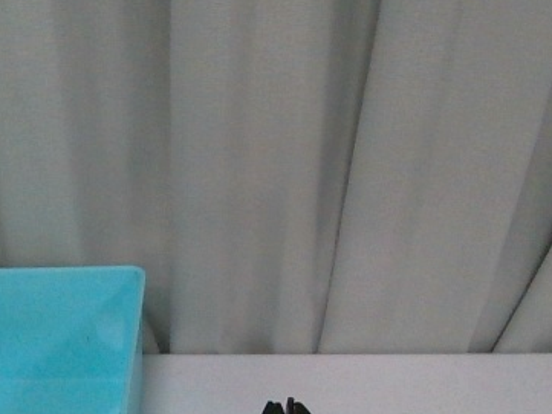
Depth reading at the point at x=66, y=45 in centimetres? A rough figure will do.

About 38 cm.

Length of the straight line joining the point at x=31, y=148 and the point at x=461, y=246 in centimetres? A rough figure will do.

About 32 cm.

Estimate the distance that separates the point at x=190, y=121 and the point at x=100, y=28. Measure in centimetres. A rough figure will do.

About 8 cm.

Distance between the point at x=398, y=92 and the point at x=3, y=61 please
Measure in centimetres. A rough figure will do.

About 25 cm.

Depth of the point at x=3, y=61 from the viewer in centimetres? A rough figure will do.

About 38 cm.

Give me the range from the camera to the point at x=31, y=148. Measure in centimetres. A rough figure will do.

About 41 cm.

Estimate the distance between the camera and the point at x=190, y=121. Measure in centimetres. A rough figure will do.

About 40 cm.

